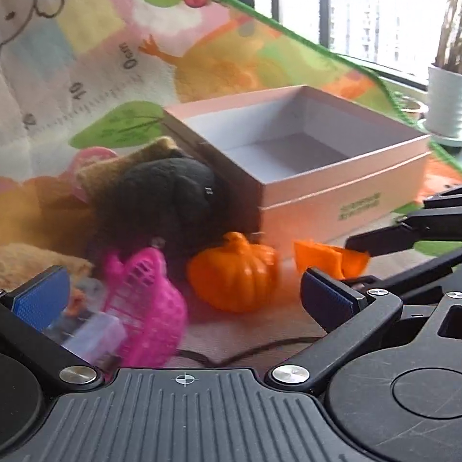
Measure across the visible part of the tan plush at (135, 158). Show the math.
True span ≈ 8.2 cm
Edge pixels: (84, 190), (170, 137)
Span in pixels = √((170 - 84)² + (190 - 137)²) = 101 px
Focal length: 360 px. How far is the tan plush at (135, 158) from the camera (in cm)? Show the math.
Distance from the camera = focal length · true span / span in pixels = 360 · 8.2 / 101 = 29.2 cm
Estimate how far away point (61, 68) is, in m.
0.570
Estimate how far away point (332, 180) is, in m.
0.240
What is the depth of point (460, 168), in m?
0.348
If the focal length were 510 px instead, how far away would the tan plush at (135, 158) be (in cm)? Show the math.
Distance from the camera = focal length · true span / span in pixels = 510 · 8.2 / 101 = 41.4 cm
